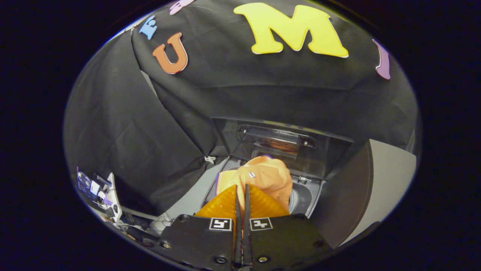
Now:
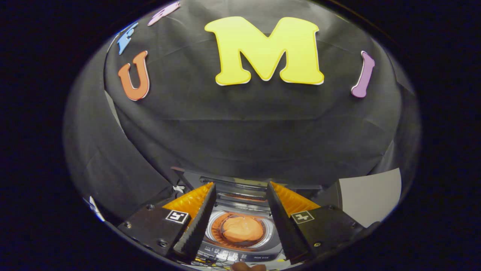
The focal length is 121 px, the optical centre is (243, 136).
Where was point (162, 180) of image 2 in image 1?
[195, 150]
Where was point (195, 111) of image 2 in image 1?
[234, 78]
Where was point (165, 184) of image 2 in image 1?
[198, 154]
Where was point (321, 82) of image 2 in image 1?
[347, 56]
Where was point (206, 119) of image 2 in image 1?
[244, 85]
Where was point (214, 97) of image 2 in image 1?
[251, 65]
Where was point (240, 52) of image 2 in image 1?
[270, 28]
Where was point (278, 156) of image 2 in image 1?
[311, 126]
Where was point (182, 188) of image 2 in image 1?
[213, 159]
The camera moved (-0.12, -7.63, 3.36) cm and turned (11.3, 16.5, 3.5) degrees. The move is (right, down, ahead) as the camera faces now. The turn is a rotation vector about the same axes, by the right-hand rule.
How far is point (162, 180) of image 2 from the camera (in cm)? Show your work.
Match in image 1: (195, 150)
Lens distortion: too large to triangulate
Estimated depth ~ 91.5 cm
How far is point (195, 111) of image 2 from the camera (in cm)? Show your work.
Match in image 1: (234, 78)
Lens distortion: too large to triangulate
Estimated depth ~ 47.5 cm
